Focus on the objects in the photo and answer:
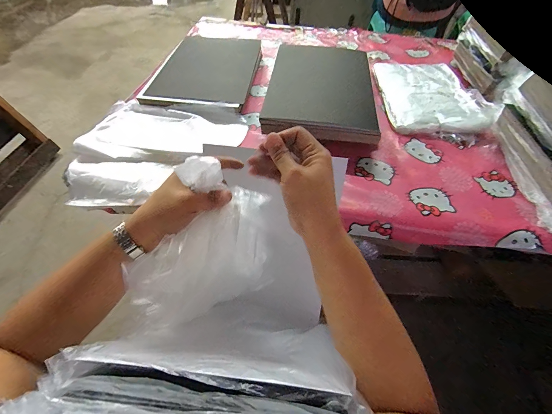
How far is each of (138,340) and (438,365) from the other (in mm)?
1083

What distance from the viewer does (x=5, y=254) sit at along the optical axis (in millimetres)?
1222

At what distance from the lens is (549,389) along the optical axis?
0.745 meters

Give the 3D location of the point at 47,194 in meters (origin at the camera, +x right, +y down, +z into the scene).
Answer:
(-1.156, -0.062, 1.378)

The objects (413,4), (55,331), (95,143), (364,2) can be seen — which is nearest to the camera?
(55,331)

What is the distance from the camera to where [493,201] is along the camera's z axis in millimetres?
523

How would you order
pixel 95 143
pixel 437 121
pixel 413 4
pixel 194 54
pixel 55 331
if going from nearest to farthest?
pixel 55 331
pixel 95 143
pixel 437 121
pixel 194 54
pixel 413 4

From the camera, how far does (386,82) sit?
2.492ft

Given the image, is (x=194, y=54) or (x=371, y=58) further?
(x=371, y=58)

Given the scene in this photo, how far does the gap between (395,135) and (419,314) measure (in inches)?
28.90

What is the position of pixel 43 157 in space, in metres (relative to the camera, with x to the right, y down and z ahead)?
(-1.286, -0.274, 1.503)

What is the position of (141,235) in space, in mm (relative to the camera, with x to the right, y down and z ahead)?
(-158, 33, 318)

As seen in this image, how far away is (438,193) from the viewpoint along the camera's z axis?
0.542 m

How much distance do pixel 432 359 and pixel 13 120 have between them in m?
2.291

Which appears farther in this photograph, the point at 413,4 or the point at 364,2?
the point at 364,2

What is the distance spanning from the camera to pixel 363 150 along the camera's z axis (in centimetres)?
62.2

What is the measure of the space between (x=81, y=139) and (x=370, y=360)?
650mm

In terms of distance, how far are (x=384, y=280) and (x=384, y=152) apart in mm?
676

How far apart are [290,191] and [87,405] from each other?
26.6 centimetres

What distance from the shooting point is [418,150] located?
616 mm

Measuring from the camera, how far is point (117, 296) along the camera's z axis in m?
0.356

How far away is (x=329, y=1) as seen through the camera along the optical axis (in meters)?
1.755

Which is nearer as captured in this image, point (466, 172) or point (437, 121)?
point (466, 172)
